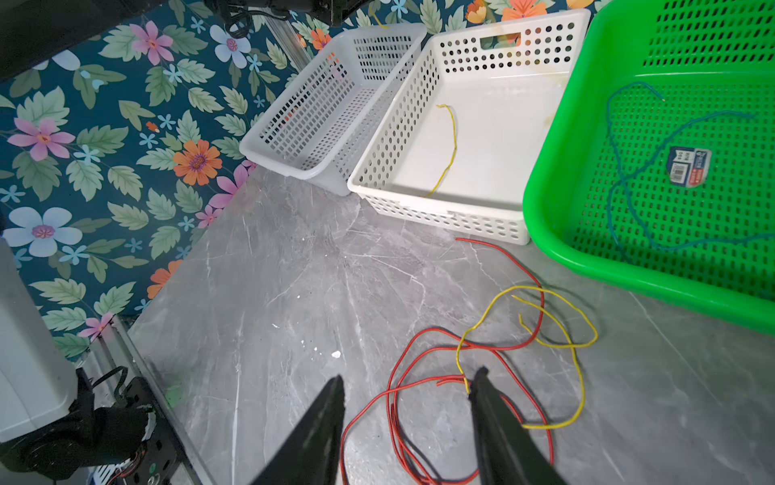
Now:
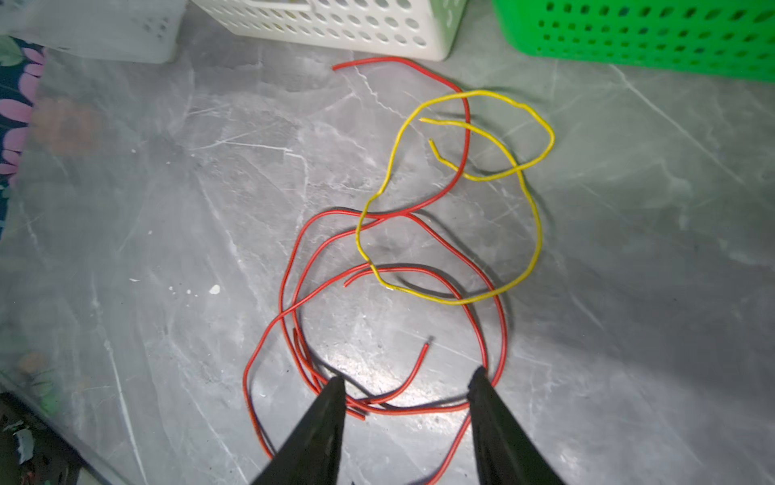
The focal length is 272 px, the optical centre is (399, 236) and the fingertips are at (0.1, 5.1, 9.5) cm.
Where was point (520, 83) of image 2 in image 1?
[578, 291]
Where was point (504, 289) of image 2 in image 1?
[554, 427]
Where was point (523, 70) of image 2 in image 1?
[580, 284]
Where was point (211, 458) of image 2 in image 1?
out of view
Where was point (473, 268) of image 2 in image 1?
[533, 403]
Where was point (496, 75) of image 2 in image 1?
[563, 281]
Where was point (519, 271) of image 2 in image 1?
[566, 417]
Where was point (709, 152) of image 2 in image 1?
[700, 379]
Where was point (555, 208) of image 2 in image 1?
[595, 381]
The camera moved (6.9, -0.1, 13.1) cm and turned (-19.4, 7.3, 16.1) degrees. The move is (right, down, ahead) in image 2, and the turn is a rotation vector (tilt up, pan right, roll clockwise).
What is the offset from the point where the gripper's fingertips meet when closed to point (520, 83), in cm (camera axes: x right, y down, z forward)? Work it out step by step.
Same point in image 1: (578, 291)
Lens distortion: small, but non-square pixels can throw off triangulation
Depth by eye ≈ 18.3 cm
Right of the camera ≈ 8.1 cm
Down from the camera ≈ -9.6 cm
Offset = (right, down, depth) - fingertips = (8.1, -9.6, 18.3) - (0.1, 5.1, 9.5) = (8.0, -14.7, 8.8) cm
Is that point where the fingertips would close? no
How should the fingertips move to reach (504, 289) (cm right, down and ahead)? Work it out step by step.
Same point in image 1: (554, 427)
Lens distortion: small, but non-square pixels can throw off triangulation
Depth by eye ≈ 16.4 cm
Right of the camera ≈ 6.3 cm
Down from the camera ≈ 3.0 cm
Offset = (right, down, depth) - fingertips = (6.3, 3.0, 16.4) - (0.1, 5.1, 9.5) = (6.2, -2.1, 6.9) cm
Is that point where the fingertips would close? no
